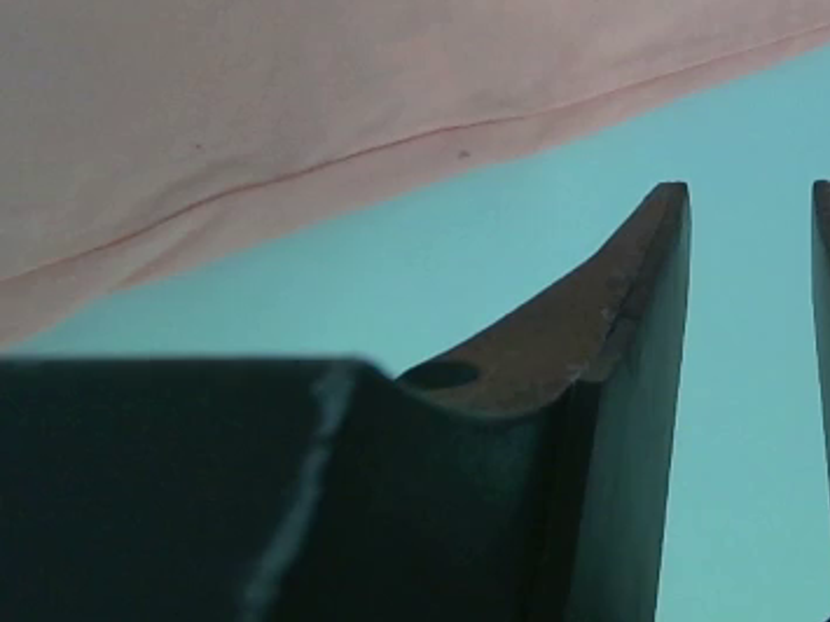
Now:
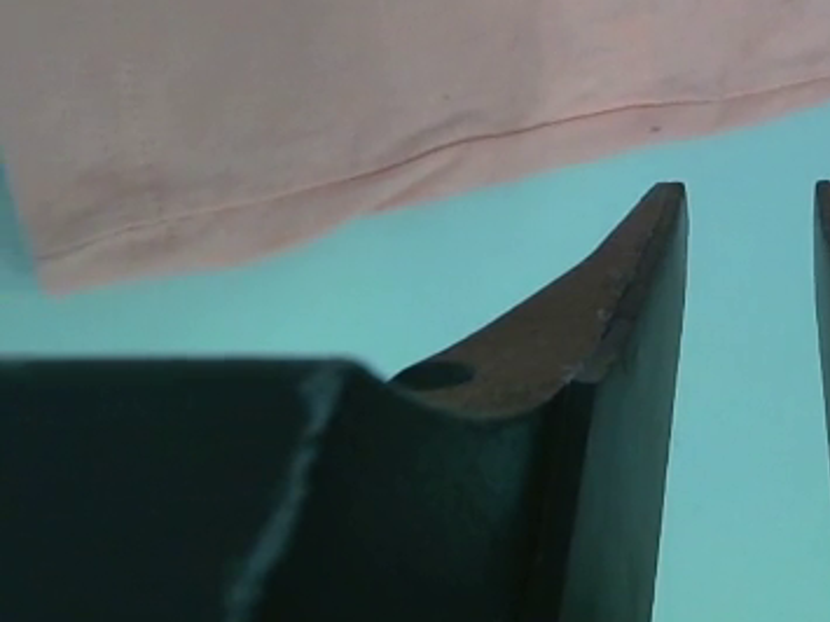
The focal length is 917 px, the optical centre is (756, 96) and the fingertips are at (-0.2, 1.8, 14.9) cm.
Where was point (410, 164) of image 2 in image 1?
[157, 229]
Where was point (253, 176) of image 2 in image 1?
out of view
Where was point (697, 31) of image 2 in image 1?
[506, 38]
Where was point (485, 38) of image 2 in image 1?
[237, 74]
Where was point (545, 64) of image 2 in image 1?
[319, 95]
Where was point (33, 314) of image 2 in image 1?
out of view
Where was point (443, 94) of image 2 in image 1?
[192, 143]
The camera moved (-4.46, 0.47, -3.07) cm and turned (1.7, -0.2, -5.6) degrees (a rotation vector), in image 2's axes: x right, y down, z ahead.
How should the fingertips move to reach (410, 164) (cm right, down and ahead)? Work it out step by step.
Same point in image 1: (157, 229)
Lens distortion: small
With the camera's turn undone = (157, 229) rotated by (-1.7, 0.2, 5.6) degrees = (148, 197)
Disparity in x = 148 − 410 = -262 px
Pixels from centre = 148 − 756 = -608 px
Depth = (focal length × move right − pixels from centre × move ahead) ÷ disparity = (917 × (-4.46) − (-608) × (-3.07)) ÷ (-262) = (-4089.82 − 1866.56) ÷ (-262) = -5956.38 ÷ (-262) = 22.7 cm
Right of the camera = (x − centre x) × depth ÷ focal length = (410 − 756) × 22.7 ÷ 917 = -8.6 cm
Down from the camera = (y − centre y) × depth ÷ focal length = (164 − 96) × 22.7 ÷ 917 = 1.7 cm
From the fingertips = (right, down, depth) − fingertips = (-8.6, 1.7, 22.7) − (-0.2, 1.8, 14.9) = (-8.4, -0.1, 7.8) cm
Between the fingers? no
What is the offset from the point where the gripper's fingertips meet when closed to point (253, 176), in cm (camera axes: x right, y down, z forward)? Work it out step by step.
Same point in image 1: out of view, so can't triangulate
Depth ≈ 20.7 cm
Right of the camera = (x − centre x) × depth ÷ focal length = (253 − 756) × 20.7 ÷ 917 = -11.4 cm
Down from the camera = (y − centre y) × depth ÷ focal length = (176 − 96) × 20.7 ÷ 917 = 1.8 cm
From the fingertips = (right, down, depth) − fingertips = (-11.4, 1.8, 20.7) − (-0.2, 1.8, 14.9) = (-11.2, 0.0, 5.8) cm
Between the fingers? no
